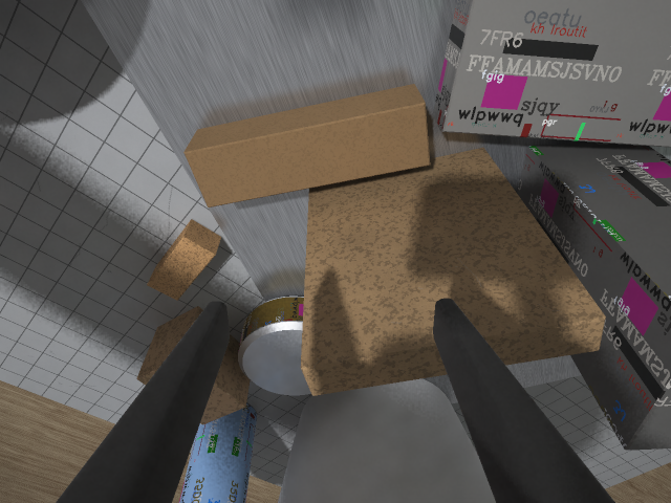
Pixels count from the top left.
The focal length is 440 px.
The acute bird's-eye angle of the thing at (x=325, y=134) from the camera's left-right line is 11°.
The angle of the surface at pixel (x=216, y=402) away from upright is 90°.
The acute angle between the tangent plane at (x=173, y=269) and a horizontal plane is 0°.
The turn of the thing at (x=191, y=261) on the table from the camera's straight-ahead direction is 42°.
